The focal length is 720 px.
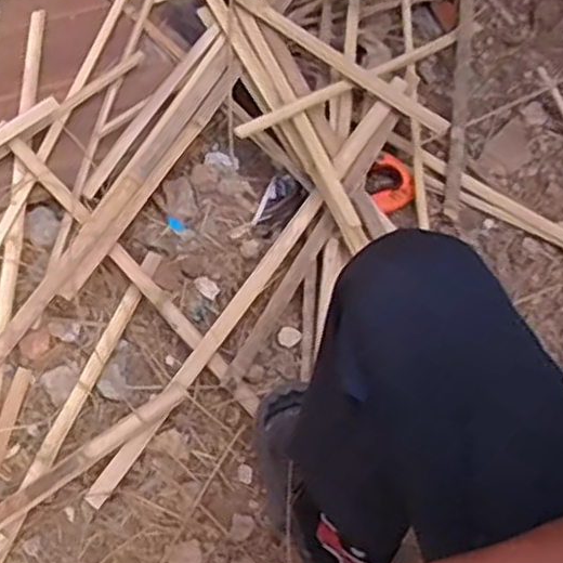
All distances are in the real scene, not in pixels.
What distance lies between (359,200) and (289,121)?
15.4 centimetres

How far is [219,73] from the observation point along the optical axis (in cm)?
112.4

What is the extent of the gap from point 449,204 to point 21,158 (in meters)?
0.649

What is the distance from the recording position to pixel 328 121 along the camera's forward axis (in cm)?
112.5

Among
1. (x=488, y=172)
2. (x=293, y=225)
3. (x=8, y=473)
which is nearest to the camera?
(x=8, y=473)

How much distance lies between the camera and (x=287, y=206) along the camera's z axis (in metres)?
1.127

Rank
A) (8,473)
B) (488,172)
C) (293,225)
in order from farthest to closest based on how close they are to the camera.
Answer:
(488,172), (293,225), (8,473)

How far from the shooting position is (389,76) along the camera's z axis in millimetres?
1204

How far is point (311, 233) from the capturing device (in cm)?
107.6

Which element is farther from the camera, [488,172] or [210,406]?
[488,172]

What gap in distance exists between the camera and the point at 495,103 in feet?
4.150

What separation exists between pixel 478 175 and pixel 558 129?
0.153 m

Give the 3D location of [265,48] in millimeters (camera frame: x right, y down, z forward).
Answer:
(-30, -358, 1145)

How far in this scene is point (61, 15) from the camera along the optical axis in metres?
1.173

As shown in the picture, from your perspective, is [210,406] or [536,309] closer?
[210,406]

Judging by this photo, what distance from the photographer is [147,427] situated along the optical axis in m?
0.913

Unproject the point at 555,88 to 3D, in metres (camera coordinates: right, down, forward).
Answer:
(0.417, -0.298, 1.237)

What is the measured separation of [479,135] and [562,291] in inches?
11.23

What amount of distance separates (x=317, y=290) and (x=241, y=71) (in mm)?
357

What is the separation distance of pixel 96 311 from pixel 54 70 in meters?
0.407

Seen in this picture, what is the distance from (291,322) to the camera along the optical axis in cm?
103.9

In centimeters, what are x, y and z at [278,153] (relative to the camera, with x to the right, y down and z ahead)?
(-0.9, -18.9, 109.9)
